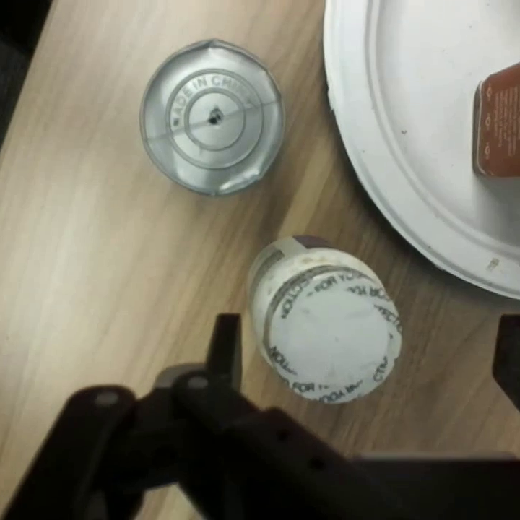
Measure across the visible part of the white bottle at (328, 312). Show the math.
Physical size ≈ 4.0 cm
Edges: (262, 354), (380, 280)
Apparent size = √((380 − 262)² + (354 − 280)²) = 139 px
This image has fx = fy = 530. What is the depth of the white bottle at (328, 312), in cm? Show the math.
Depth = focal length × physical size / apparent size = 530 × 4.0 / 139 = 15.3 cm
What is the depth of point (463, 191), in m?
0.233
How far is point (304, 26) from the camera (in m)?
0.219
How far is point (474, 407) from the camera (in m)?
0.250
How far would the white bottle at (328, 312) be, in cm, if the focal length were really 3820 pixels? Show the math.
Depth = focal length × physical size / apparent size = 3820 × 4.0 / 139 = 109.9 cm
